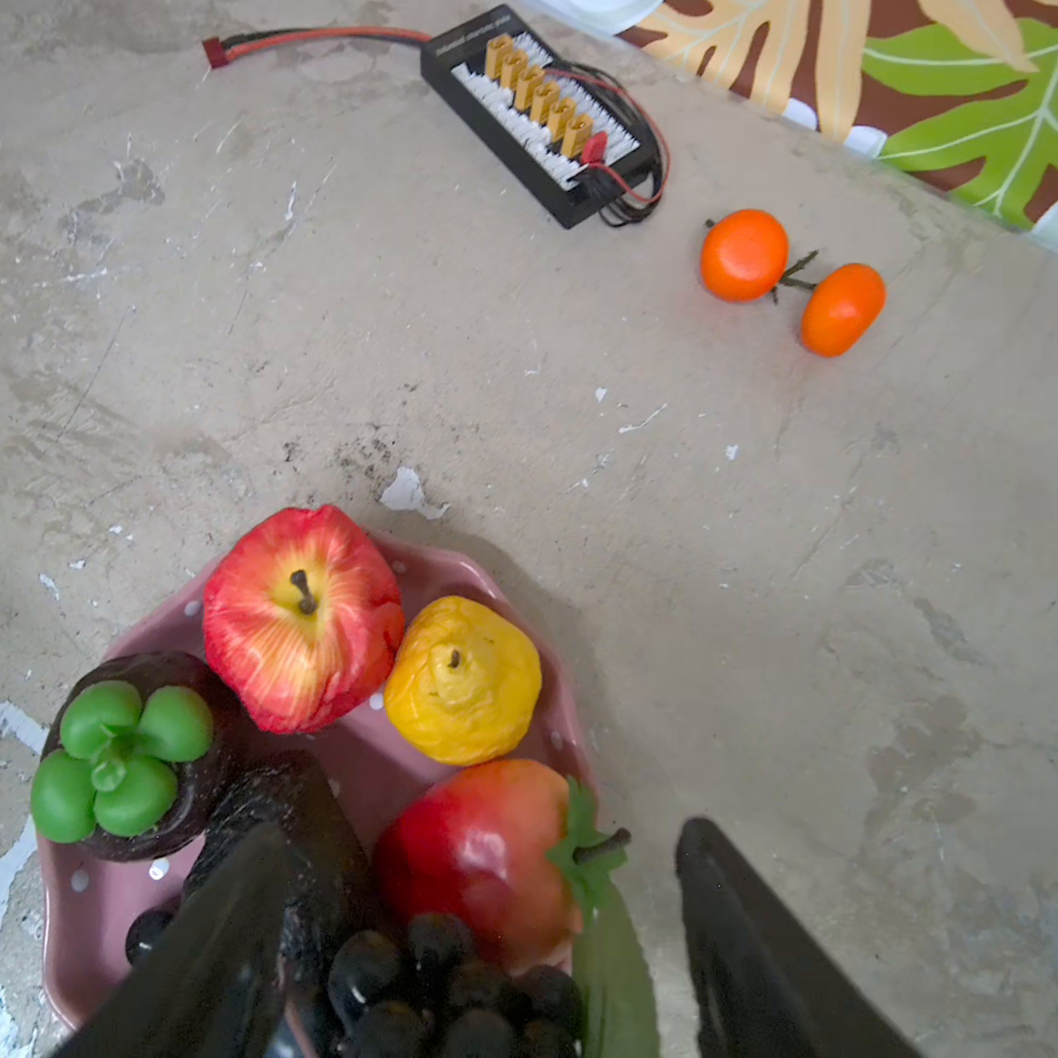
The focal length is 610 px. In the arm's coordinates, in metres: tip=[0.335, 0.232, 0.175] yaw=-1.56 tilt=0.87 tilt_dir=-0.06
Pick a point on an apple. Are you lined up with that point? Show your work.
Apple: at (302, 595)
Going straight down, the gripper lands at: (448, 825)
Error right in the picture ≈ -0.049 m
Error up in the picture ≈ 0.063 m
Picture right, in the arm's axes = (cos(yaw), sin(yaw)) = (cos(-1.56), sin(-1.56)) = (0.011, -1.000)
Picture up, in the arm's axes = (-sin(yaw), cos(yaw)) = (1.000, 0.011)
Move = error right × picture right + error up × picture up = -0.049 × (0.011, -1.000) + 0.063 × (1.000, 0.011) = (0.062, 0.050) m
Target = tip + move = (0.335, 0.232) + (0.062, 0.050) = (0.397, 0.282) m
Length of the move = √(0.062² + 0.050²) = 0.080 m
Lined up (within 0.02 m)? 0.080 ≥ 0.02, so no
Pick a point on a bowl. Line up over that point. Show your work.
Bowl: at (96, 893)
Going straight down, the gripper lands at: (448, 825)
Error right in the picture ≈ -0.121 m
Error up in the picture ≈ -0.023 m
Picture right, in the arm's axes = (cos(yaw), sin(yaw)) = (cos(-1.56), sin(-1.56)) = (0.011, -1.000)
Picture up, in the arm's axes = (-sin(yaw), cos(yaw)) = (1.000, 0.011)
Move = error right × picture right + error up × picture up = -0.121 × (0.011, -1.000) + (-0.023) × (1.000, 0.011) = (-0.024, 0.121) m
Target = tip + move = (0.335, 0.232) + (-0.024, 0.121) = (0.311, 0.353) m
Length of the move = √((-0.024)² + 0.121²) = 0.123 m
Lined up before the move (within 0.02 m)? 0.123 ≥ 0.02, so no
